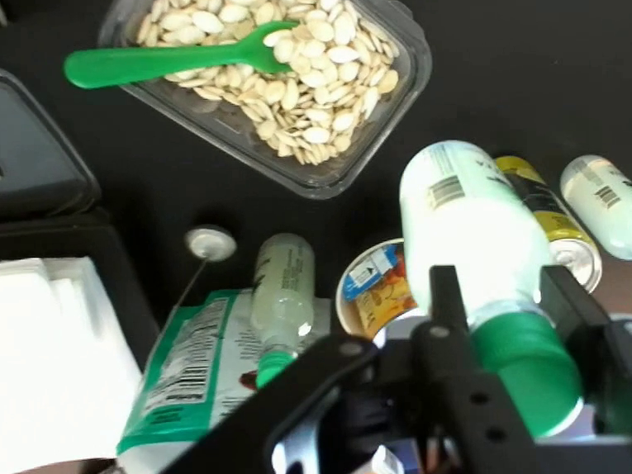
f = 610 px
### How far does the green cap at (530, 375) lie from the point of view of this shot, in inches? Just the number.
5.1

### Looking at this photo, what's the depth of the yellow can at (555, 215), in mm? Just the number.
396

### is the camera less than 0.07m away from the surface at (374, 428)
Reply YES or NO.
NO

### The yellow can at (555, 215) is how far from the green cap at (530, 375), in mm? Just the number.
295

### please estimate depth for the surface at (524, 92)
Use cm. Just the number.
46.3

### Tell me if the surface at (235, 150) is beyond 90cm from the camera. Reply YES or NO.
NO

